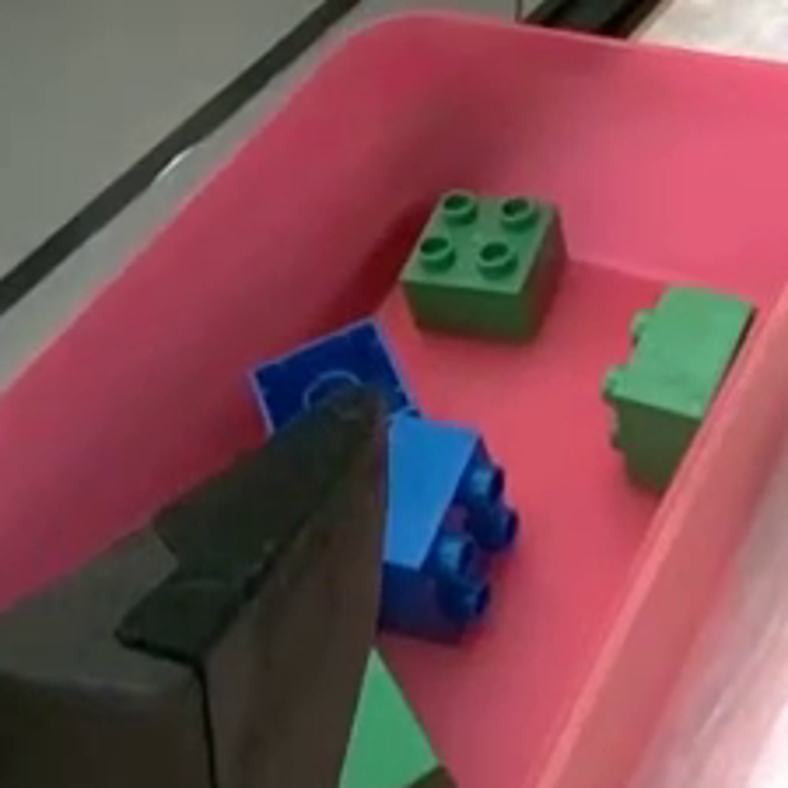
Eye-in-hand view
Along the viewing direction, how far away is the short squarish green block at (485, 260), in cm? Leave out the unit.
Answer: 27.9
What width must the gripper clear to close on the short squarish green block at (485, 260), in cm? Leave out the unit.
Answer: 3.8
